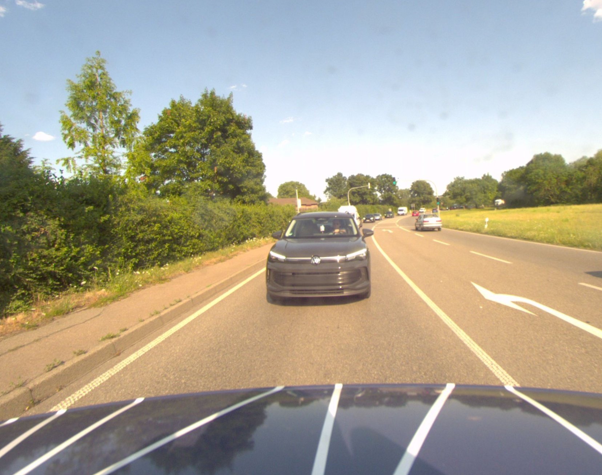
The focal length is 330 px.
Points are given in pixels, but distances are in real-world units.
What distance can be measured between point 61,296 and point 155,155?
21093 mm

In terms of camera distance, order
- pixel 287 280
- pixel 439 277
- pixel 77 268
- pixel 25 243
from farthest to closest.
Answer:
1. pixel 439 277
2. pixel 77 268
3. pixel 25 243
4. pixel 287 280

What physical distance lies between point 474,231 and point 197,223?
19.0 meters

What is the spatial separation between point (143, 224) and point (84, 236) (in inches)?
64.7

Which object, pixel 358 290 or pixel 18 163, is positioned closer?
pixel 358 290

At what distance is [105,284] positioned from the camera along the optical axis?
7613 millimetres

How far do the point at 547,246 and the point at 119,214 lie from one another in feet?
49.4

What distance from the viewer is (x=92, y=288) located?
7111 mm

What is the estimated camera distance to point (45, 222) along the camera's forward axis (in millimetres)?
6515

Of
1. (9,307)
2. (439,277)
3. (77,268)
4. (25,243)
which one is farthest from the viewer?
(439,277)

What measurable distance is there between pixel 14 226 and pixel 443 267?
31.1 feet

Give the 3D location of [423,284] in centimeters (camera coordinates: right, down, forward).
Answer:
(285, 108, 739)

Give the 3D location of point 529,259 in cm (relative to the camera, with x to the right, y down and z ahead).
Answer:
(729, 69, 978)

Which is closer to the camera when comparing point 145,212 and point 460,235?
point 145,212

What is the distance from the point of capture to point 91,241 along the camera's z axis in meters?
7.50

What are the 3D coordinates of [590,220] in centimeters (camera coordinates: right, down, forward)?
(1880, -106, 1929)

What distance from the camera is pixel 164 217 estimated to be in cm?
1053

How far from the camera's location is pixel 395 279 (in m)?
8.19

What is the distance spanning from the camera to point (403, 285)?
7372 mm

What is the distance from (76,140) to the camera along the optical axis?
14.5 m

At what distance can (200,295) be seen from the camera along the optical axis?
7057 mm

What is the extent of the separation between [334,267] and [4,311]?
5084 millimetres

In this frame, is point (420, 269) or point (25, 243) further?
point (420, 269)
